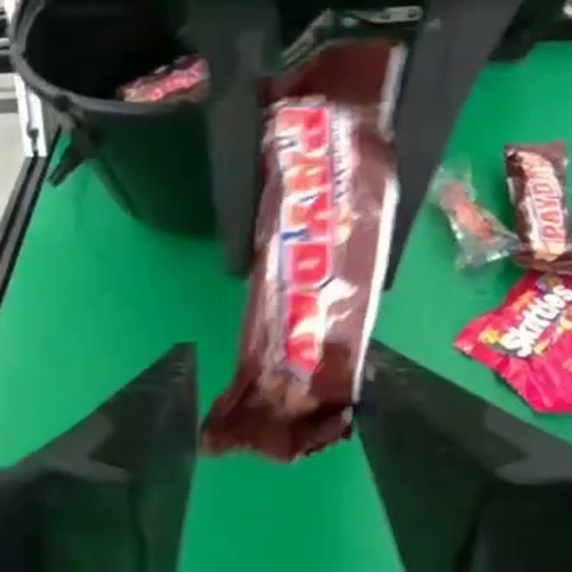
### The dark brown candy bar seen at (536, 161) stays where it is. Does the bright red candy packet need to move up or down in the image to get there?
up

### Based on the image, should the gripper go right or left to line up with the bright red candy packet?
right

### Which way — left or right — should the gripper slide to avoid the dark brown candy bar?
left

